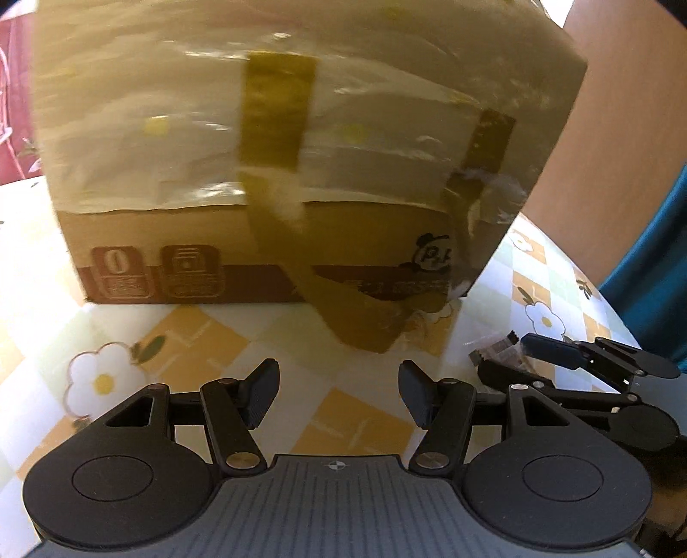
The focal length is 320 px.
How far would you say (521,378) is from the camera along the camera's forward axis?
0.210m

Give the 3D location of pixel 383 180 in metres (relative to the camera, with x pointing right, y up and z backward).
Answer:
(0.022, 0.051, -0.146)

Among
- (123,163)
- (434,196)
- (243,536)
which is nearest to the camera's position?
(243,536)

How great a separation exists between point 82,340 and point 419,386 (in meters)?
0.222

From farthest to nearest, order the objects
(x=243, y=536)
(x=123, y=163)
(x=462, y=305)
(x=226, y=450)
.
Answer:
1. (x=462, y=305)
2. (x=123, y=163)
3. (x=226, y=450)
4. (x=243, y=536)

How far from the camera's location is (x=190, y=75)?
0.304 ft

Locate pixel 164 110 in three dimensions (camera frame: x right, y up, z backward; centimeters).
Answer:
(-7.1, 7.3, -10.3)

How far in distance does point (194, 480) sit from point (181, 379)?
0.149m

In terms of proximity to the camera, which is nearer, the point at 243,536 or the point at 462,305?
the point at 243,536

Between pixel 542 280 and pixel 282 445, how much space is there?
1.271 feet

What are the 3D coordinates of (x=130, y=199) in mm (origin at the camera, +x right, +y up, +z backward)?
(-105, 45, -134)

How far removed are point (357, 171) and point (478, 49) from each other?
0.271ft

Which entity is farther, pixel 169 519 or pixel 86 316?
pixel 86 316

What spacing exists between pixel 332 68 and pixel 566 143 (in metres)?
0.527

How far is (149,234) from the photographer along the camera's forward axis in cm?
15.6

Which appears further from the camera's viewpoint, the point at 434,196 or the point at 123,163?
the point at 434,196

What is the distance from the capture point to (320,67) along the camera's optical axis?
9.8 cm

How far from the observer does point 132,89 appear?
0.094 metres

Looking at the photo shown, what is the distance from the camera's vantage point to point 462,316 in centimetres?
28.1

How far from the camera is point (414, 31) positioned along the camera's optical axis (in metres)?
0.091

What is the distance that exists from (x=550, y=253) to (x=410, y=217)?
1.354ft

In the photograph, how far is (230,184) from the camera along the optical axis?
0.449 ft

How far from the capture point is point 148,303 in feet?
0.667
